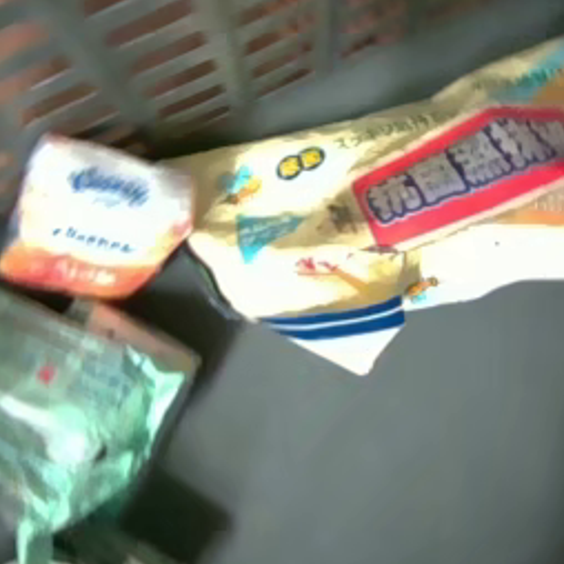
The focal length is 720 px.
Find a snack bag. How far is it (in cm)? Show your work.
Pixel: (103, 218)
Edges: (19, 202), (172, 248)
Apparent span = √((172 − 19)² + (248 − 202)²) = 160 px
True span ≈ 5.2 cm
Depth = focal length × true span / apparent span = 720 × 5.2 / 160 = 23.4 cm
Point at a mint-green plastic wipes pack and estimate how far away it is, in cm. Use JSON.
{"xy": [47, 387], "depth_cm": 24.2}
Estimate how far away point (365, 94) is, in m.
0.308
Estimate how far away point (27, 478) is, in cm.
22.7
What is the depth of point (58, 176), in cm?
22.9
